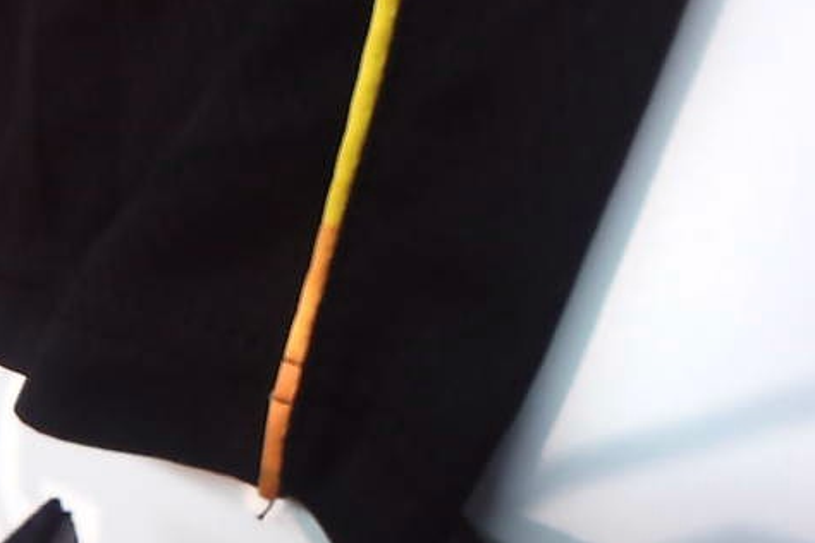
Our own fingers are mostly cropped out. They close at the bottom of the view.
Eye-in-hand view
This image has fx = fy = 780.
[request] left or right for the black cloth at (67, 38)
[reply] The black cloth at (67, 38)? left.
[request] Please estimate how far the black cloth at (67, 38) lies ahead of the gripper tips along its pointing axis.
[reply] Roughly 71 millimetres.
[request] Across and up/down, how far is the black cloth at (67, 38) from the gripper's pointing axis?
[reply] Move 39 millimetres to the left and 38 millimetres up.
